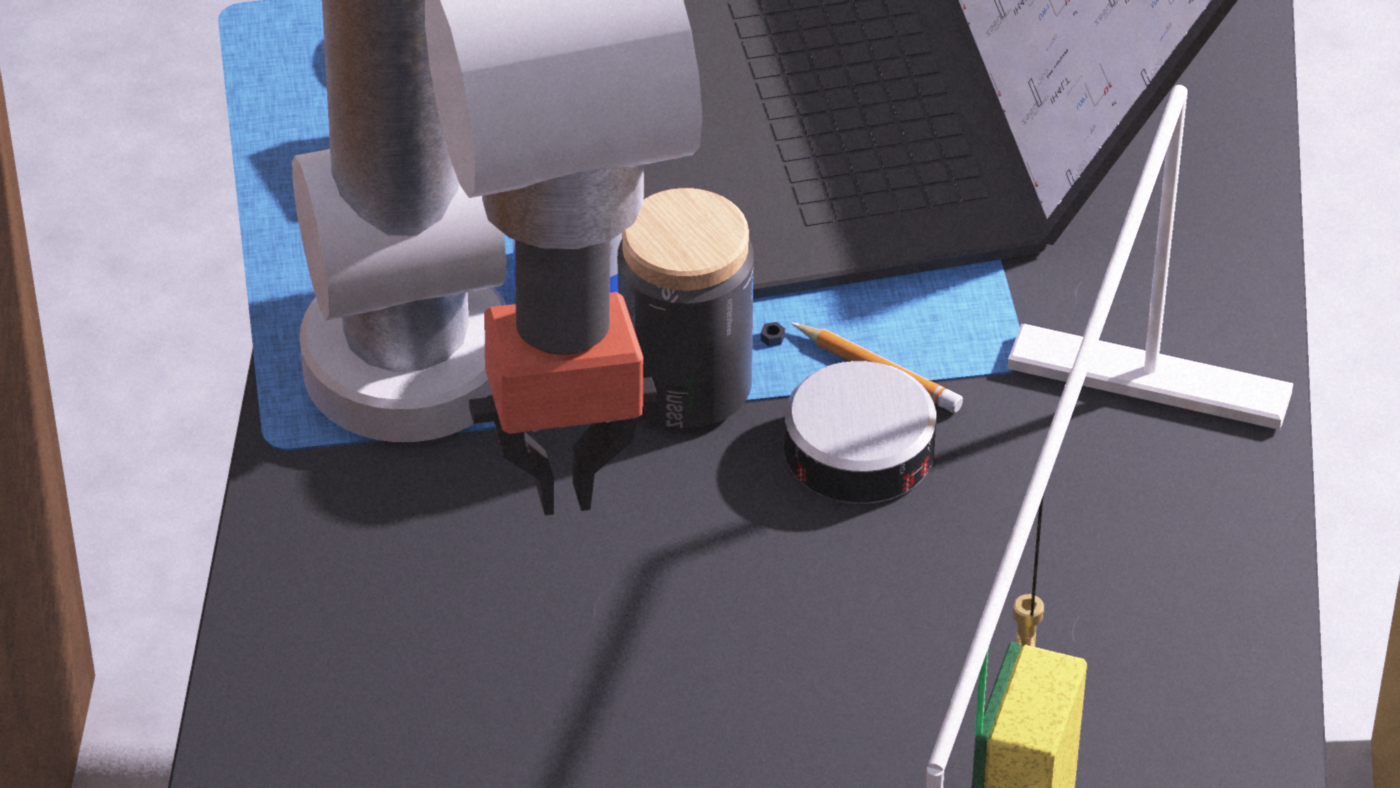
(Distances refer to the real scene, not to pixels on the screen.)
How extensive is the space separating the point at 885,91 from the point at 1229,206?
8.74 inches

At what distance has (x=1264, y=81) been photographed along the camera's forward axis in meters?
2.682

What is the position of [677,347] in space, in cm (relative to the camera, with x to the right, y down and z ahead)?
(-1.3, -2.6, 242.1)

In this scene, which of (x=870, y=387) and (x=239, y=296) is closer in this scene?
(x=870, y=387)

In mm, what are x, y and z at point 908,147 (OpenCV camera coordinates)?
(126, -148, 2621)

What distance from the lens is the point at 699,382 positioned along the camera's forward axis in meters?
2.442

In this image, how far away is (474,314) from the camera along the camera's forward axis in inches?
98.05

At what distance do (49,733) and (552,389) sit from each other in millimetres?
1441

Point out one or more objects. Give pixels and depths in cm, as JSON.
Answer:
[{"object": "jar", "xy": [690, 304], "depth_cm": 239.7}, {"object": "pen", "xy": [865, 355], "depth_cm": 250.2}]

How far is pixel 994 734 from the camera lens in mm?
2128

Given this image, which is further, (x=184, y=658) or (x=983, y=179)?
(x=184, y=658)

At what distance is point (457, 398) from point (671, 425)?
4.83 inches

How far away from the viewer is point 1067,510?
2435mm

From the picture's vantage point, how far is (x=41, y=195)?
388.6cm

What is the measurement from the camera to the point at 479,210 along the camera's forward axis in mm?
2386

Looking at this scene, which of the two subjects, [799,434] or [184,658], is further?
[184,658]

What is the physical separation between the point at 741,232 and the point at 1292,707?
39.8 cm

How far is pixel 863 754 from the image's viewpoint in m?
2.313
